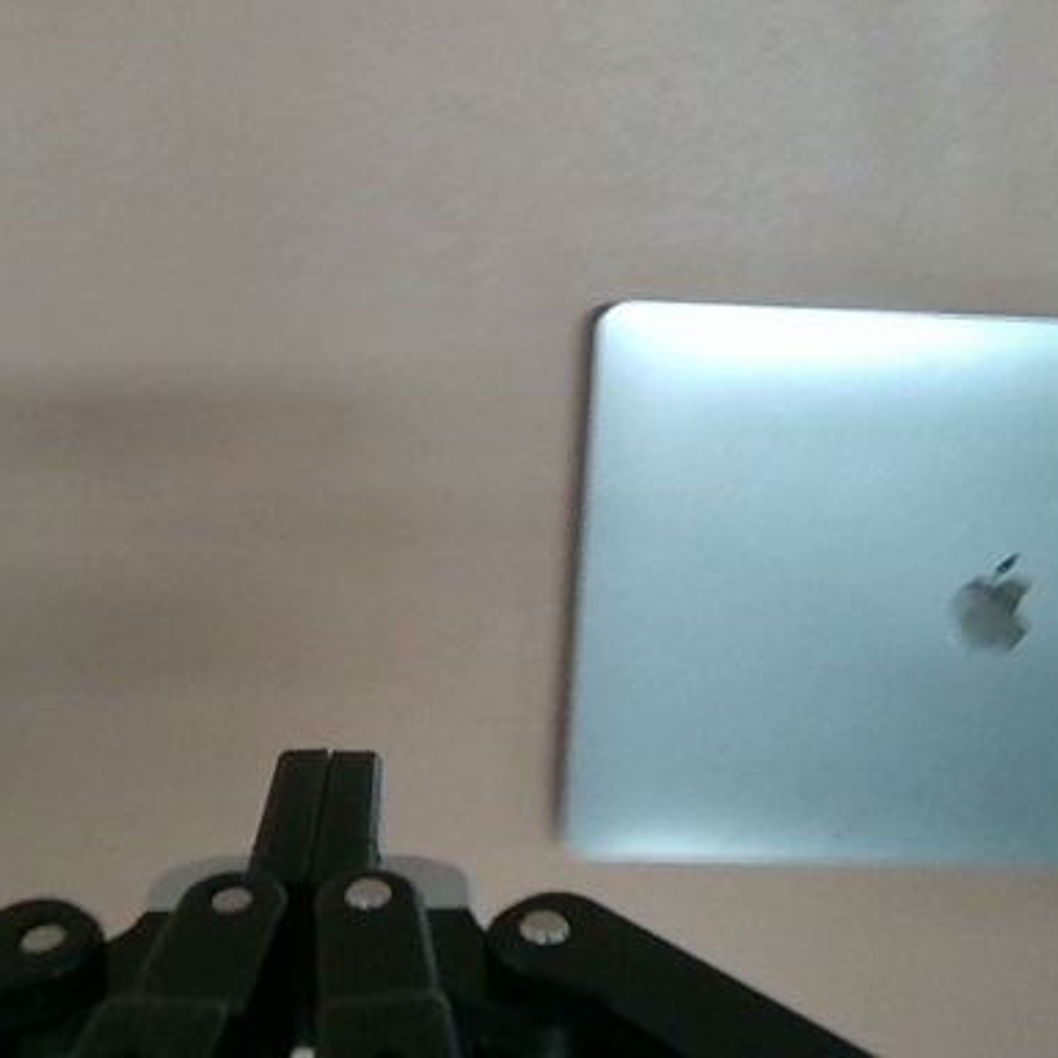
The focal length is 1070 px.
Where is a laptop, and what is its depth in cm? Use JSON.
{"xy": [924, 574], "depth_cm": 39.2}
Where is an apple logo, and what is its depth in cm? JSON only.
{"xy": [984, 604], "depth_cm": 39.5}
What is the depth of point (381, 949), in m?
0.107
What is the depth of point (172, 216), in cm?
36.9
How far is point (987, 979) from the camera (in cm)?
42.5
